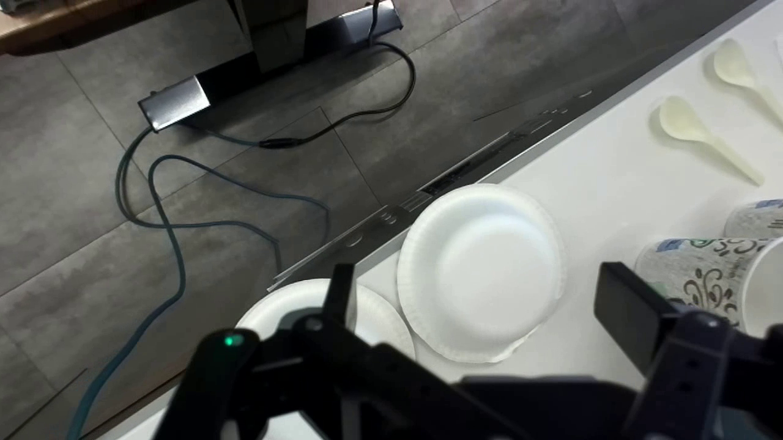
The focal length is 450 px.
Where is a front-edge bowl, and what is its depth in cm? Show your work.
Position in the image: (483, 268)
Endpoints: (415, 332), (543, 209)
Size in the image = sqrt((543 - 415)^2 + (332 - 209)^2) = 178 px
Real size ≈ 14.7 cm
Distance from the camera = focal length * real size / size in the image = 450 * 14.7 / 178 = 37.2 cm
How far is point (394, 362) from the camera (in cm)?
9.3
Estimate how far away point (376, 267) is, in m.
0.363
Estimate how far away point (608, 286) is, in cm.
15.2
